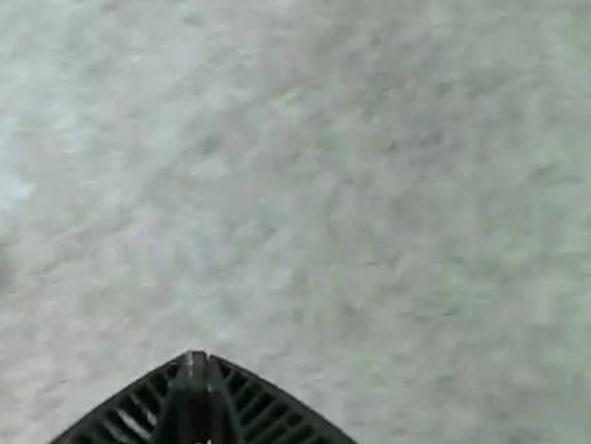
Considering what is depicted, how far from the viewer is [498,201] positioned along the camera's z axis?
0.274 m

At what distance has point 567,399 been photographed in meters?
0.273

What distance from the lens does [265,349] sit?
269 millimetres

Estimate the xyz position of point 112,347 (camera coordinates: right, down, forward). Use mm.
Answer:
(-81, 55, 267)

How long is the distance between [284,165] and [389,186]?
0.151 ft

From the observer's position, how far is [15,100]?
10.59 inches

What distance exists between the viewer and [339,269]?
27.1cm

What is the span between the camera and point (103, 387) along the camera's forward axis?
266 mm

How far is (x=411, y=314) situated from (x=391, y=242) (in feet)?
0.106

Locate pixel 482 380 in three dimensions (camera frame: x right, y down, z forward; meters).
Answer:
(0.080, 0.068, 0.271)

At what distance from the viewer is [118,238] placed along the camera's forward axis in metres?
0.268

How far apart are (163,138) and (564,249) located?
0.584 feet

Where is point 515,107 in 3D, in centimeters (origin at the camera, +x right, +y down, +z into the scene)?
(9.3, -4.8, 27.6)

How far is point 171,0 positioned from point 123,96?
0.151ft

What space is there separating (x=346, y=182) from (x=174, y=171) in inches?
2.95

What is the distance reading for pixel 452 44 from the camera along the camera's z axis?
27.5cm

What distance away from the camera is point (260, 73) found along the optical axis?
0.272 m

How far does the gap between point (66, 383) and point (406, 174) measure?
6.89 inches
